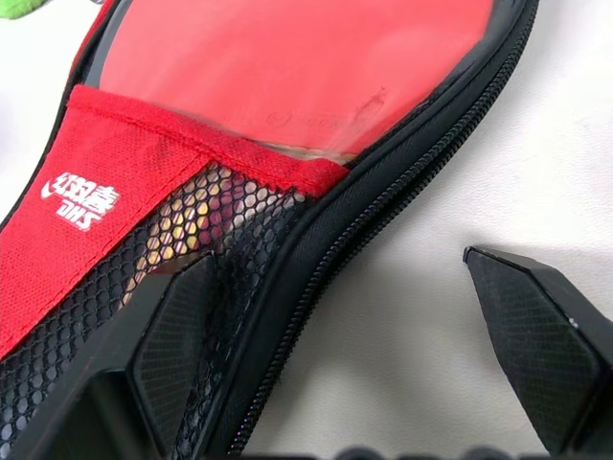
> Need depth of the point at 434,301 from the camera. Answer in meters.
0.105
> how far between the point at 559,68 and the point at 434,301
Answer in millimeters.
81
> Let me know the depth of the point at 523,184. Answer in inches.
4.2
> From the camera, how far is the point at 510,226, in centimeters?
10.5
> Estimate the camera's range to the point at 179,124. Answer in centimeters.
12.1
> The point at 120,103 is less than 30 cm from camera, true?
Yep.
